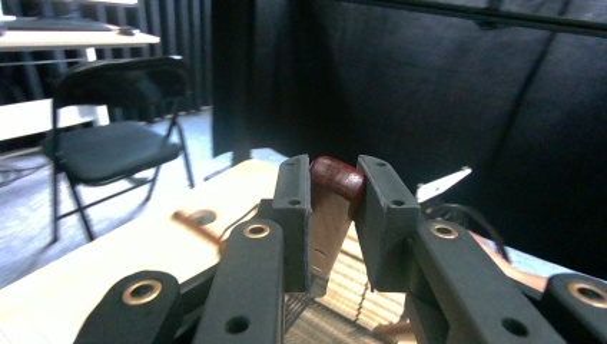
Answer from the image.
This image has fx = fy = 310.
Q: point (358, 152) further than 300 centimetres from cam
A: Nope.
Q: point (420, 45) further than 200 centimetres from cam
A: Nope.
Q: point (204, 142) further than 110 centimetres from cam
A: Yep.
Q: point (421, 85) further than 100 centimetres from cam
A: Yep.
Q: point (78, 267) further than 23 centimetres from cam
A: Yep.
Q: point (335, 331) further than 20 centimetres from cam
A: Yep.
